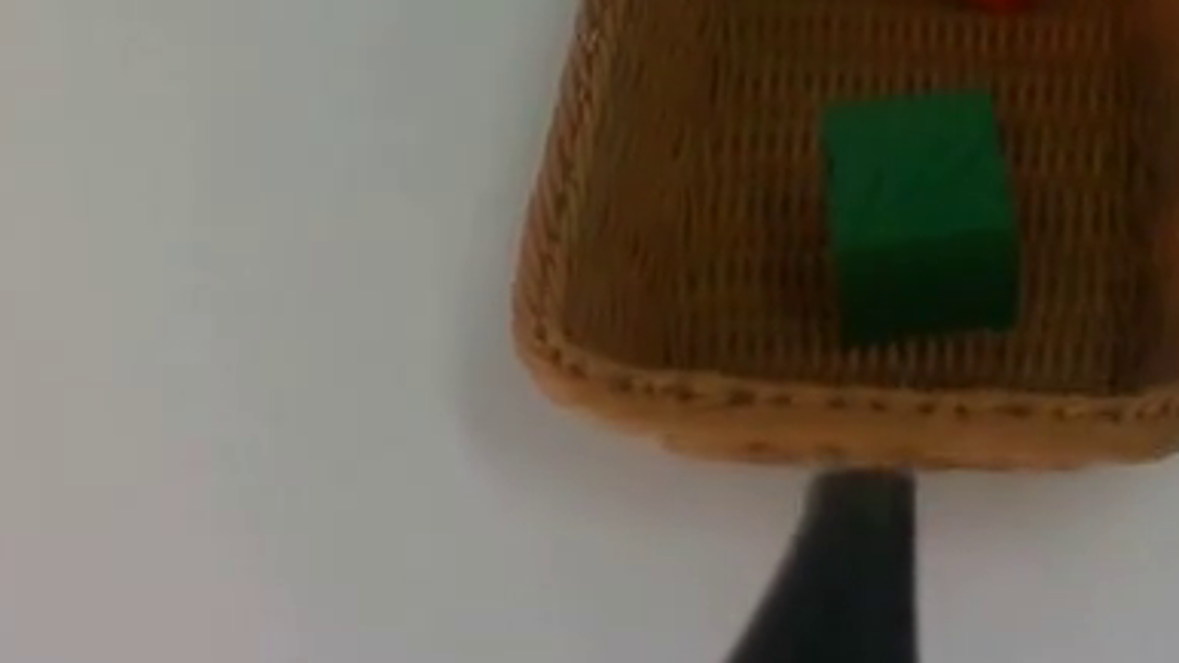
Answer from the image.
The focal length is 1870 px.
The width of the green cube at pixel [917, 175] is 4.8cm.
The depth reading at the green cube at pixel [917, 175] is 50.0cm.
